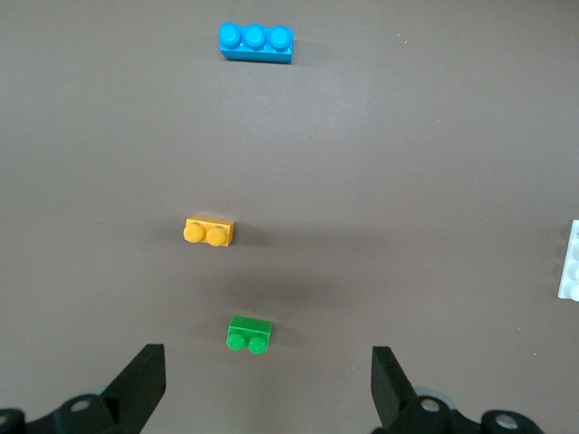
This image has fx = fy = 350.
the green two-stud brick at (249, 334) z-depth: 524 millimeters
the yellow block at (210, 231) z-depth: 482 millimeters
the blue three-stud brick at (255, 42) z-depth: 437 millimeters
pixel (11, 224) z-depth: 529 millimeters
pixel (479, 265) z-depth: 546 millimeters
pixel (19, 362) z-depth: 571 millimeters
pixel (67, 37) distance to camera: 482 millimeters
